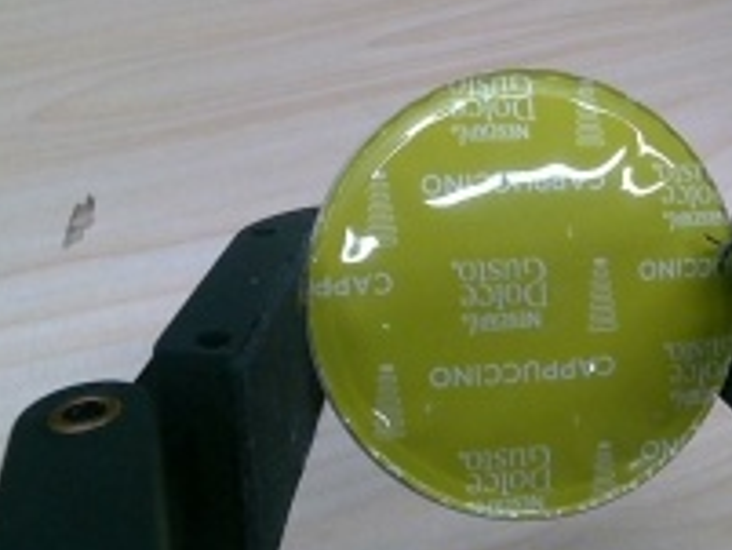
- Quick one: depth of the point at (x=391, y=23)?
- Roughly 25.4 centimetres.
